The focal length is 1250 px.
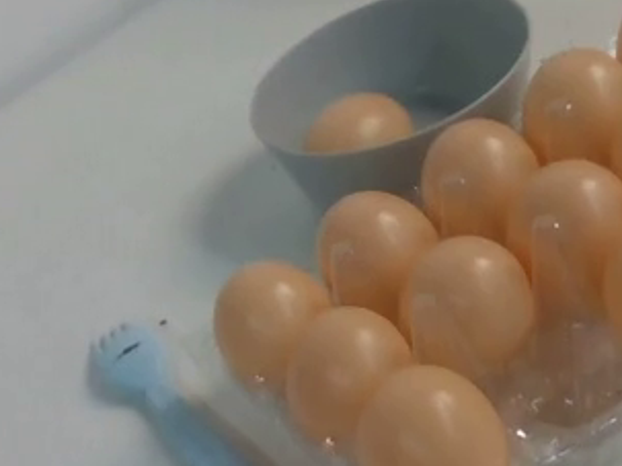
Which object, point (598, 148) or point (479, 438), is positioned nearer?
point (479, 438)

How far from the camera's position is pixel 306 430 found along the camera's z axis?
1.244ft

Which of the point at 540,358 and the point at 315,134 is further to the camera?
the point at 315,134

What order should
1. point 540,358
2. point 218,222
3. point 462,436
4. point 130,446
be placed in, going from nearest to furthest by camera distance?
point 462,436
point 540,358
point 130,446
point 218,222

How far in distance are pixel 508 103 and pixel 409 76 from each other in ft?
0.335

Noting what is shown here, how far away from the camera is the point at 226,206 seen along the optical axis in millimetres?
594

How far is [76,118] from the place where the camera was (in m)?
0.735

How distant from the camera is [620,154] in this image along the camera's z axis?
431mm

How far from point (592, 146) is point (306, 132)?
142 millimetres

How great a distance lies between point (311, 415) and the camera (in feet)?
1.226

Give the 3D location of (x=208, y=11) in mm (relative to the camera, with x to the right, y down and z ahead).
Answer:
(-64, -138, 791)

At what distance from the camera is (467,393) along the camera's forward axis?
1.149ft

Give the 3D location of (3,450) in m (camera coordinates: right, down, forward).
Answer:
(-0.126, 0.089, 0.501)

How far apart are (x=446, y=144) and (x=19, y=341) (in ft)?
0.745

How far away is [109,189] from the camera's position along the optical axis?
2.128ft

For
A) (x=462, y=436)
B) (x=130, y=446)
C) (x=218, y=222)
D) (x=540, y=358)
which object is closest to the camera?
(x=462, y=436)

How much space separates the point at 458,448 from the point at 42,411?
234 mm

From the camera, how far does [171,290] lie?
0.552m

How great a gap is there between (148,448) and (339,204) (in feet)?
0.396

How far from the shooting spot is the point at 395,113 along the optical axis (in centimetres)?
52.9

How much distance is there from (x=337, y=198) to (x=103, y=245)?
144 mm

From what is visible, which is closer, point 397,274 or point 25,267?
point 397,274

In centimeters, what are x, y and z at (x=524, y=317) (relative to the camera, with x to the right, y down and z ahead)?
(6.7, 2.7, 39.7)
